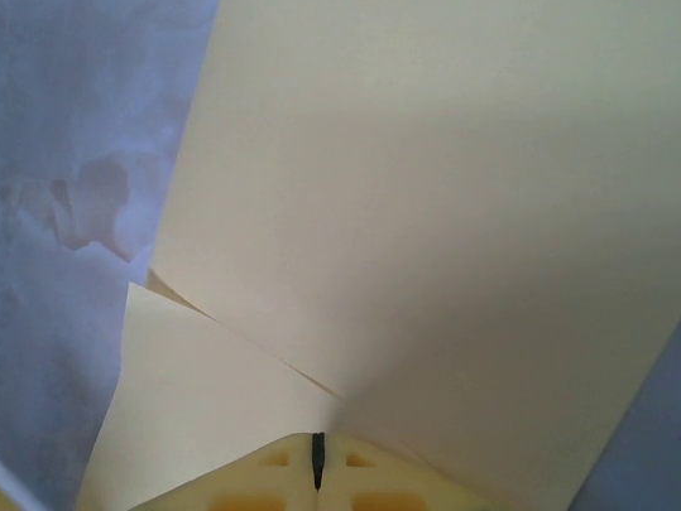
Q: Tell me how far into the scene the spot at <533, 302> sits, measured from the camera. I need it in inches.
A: approx. 3.0 inches
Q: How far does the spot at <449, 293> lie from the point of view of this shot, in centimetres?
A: approx. 8.3 centimetres
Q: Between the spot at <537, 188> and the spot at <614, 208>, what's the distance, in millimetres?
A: approx. 11 millimetres
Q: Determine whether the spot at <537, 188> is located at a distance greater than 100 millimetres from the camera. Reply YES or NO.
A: NO
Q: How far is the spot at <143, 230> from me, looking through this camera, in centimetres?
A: approx. 12.6 centimetres
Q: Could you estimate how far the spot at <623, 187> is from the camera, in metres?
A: approx. 0.070 metres
